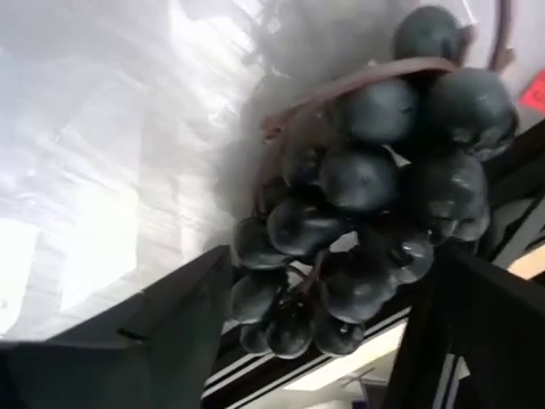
Q1. need distance the surface at (544, 93) to the surface at (164, 181)
A1. Straight line: 138 mm.

Q2. In three-dimensional space, how far apart are the surface at (168, 315) and the surface at (38, 122)?
A2. I get 74 mm.

Q3. Along the viewing direction, how far away is the surface at (38, 122)?
A3. I'd estimate 108 mm.

Q4. What is the depth value of the surface at (422, 391)?
A4. 140 mm, roughly.

